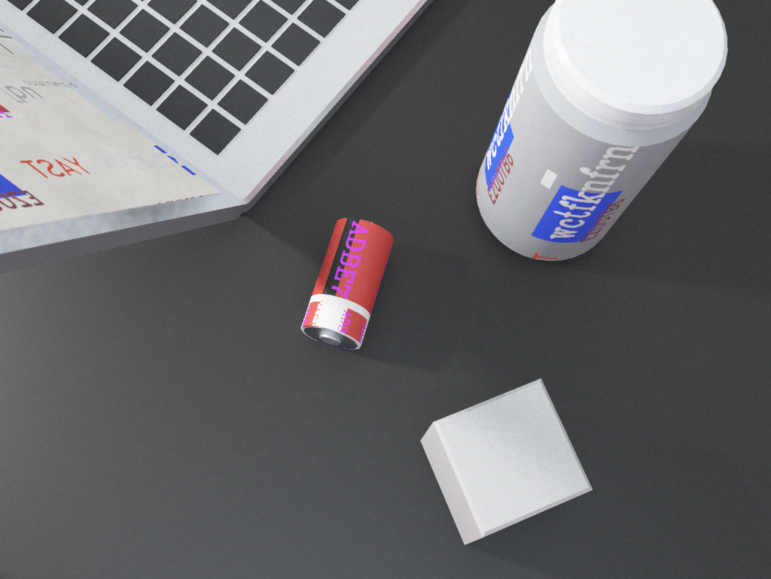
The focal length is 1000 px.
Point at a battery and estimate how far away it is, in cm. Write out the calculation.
Location: (348, 283)
Edges: (328, 345), (369, 222)
Size in pixels = √((369 - 328)² + (345 - 222)²) = 130 px
True size ≈ 5.4 cm
Depth = focal length × true size / size in pixels = 1000 × 5.4 / 130 = 41.5 cm
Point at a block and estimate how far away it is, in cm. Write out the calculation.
Location: (504, 461)
Edges: (479, 403), (528, 516)
Size in pixels = √((528 - 479)² + (516 - 403)²) = 123 px
True size ≈ 4.5 cm
Depth = focal length × true size / size in pixels = 1000 × 4.5 / 123 = 36.6 cm
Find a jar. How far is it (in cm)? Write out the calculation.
Location: (595, 117)
Edges: (513, 86), (672, 149)
Size in pixels = √((672 - 513)² + (149 - 86)²) = 171 px
True size ≈ 6.1 cm
Depth = focal length × true size / size in pixels = 1000 × 6.1 / 171 = 35.7 cm
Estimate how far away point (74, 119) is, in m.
0.395
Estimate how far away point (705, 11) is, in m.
0.327
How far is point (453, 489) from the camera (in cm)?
38.4
